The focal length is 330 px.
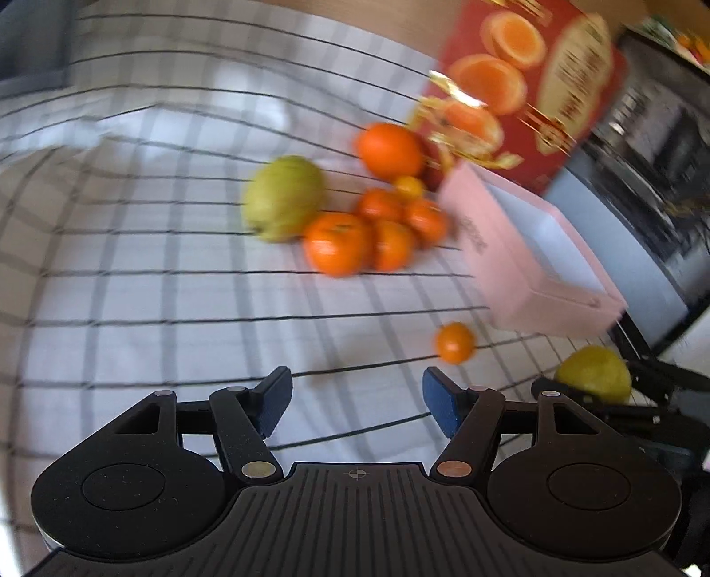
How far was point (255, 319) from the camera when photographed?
0.192m

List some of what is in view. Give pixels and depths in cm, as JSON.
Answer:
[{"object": "white checked cloth", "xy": [133, 266], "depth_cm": 17.8}, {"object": "larger orange", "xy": [390, 148], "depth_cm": 33.5}, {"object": "red printed bag", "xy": [532, 84], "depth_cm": 30.1}, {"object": "pink box", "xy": [532, 257], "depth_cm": 24.3}]

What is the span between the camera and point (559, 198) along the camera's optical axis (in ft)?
1.482

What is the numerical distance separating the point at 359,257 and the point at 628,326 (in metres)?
0.401

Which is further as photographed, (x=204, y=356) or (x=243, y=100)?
(x=243, y=100)

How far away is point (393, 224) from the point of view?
0.822 ft

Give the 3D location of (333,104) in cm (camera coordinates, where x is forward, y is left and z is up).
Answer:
(33.5, 2.4, 21.4)

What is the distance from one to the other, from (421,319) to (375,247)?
0.208 feet

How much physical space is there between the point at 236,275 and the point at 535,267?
224 millimetres

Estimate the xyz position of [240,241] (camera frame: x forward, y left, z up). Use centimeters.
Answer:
(22.9, 8.3, 3.8)

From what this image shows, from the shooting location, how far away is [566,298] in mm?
266

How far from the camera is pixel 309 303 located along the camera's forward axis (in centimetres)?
21.5

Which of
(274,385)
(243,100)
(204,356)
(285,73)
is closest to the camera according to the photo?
(274,385)

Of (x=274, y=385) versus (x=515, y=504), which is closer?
(x=515, y=504)

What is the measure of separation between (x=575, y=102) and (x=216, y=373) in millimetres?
497

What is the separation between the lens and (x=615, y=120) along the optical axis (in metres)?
0.415

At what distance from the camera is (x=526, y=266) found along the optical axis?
0.246 m

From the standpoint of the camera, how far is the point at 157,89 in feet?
0.779
